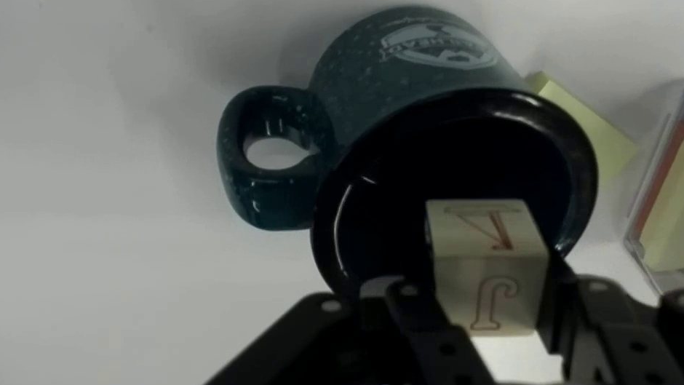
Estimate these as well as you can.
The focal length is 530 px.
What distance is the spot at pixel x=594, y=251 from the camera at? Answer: Its depth is about 34.3 centimetres.
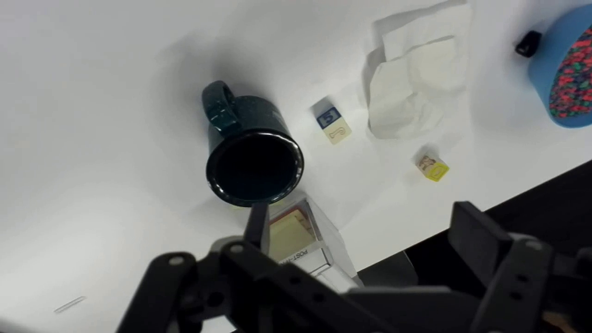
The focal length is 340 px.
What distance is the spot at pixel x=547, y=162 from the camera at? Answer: Its depth is about 62.6 centimetres.
